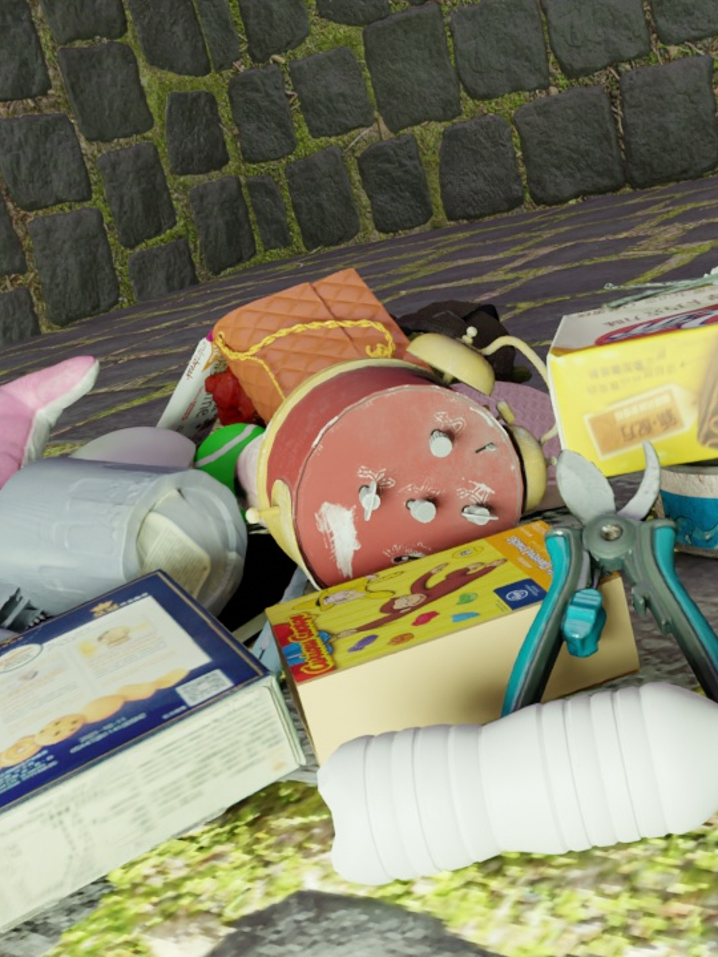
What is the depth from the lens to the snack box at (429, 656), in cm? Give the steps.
Edge pixels: (292, 689), (622, 583)
True size across the view ≈ 13.9 cm
Size in the image = √((622 - 292)² + (689 - 583)²) = 347 px
Focal length ≈ 1220 px
Distance from the camera = focal length · true size / size in the image = 1220 · 13.9 / 347 = 48.9 cm
